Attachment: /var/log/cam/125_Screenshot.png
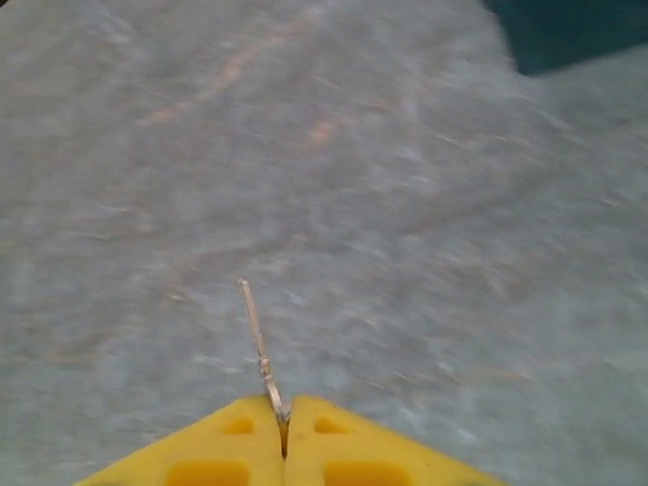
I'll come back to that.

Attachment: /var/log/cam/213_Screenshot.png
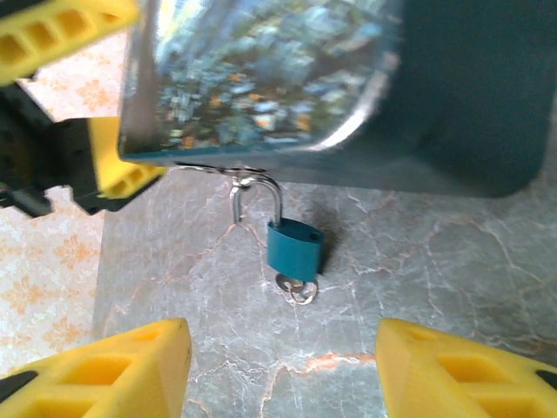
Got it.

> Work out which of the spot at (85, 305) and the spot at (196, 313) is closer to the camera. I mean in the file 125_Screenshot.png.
spot at (196, 313)
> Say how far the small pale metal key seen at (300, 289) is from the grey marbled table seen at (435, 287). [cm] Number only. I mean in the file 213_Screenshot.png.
6.8
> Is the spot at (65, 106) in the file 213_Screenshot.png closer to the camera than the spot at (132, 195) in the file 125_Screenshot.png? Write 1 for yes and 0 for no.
0
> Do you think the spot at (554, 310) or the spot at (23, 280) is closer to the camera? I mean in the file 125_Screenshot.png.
spot at (554, 310)
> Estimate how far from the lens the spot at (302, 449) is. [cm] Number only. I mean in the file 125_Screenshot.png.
7.5
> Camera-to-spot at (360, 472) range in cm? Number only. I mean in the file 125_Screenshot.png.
7.4
